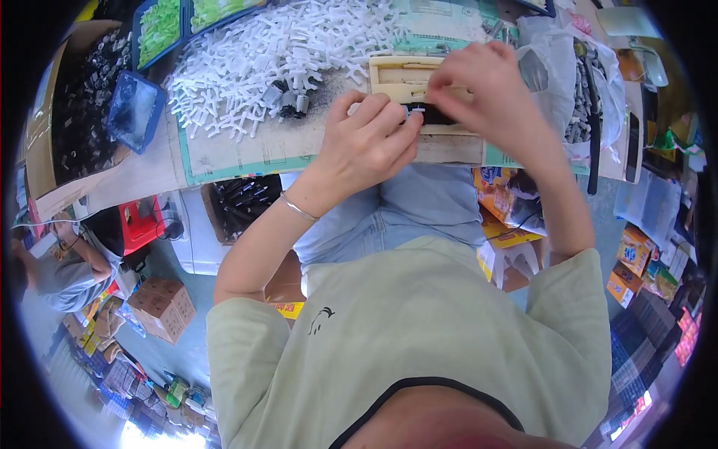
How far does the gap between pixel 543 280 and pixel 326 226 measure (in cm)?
32.2

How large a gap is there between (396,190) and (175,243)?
991 millimetres

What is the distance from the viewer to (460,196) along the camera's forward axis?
1.094 ft

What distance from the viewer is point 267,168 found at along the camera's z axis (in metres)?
0.266

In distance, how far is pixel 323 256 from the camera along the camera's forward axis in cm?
39.9

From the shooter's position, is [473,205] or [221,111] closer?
[221,111]

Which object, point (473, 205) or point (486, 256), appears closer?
point (473, 205)

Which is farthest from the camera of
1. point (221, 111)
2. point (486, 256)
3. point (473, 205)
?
point (486, 256)

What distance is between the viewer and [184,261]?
0.801 m

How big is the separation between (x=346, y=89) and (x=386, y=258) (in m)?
0.206

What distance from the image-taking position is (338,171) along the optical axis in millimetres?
215

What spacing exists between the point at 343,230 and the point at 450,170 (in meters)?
0.190

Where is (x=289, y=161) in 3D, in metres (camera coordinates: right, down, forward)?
(-0.090, -0.077, 0.263)

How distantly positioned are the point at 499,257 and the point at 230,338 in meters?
0.793

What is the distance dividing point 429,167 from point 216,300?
1.136 ft

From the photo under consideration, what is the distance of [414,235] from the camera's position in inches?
13.69

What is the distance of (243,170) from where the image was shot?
267 millimetres

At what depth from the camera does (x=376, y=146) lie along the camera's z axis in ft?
0.610

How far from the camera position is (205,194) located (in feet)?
1.903

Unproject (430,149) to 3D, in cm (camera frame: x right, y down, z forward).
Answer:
(7.9, -9.0, 25.6)

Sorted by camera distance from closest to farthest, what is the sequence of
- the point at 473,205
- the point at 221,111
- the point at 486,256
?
the point at 221,111
the point at 473,205
the point at 486,256

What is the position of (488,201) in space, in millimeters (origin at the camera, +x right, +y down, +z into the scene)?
(449, -85, 736)
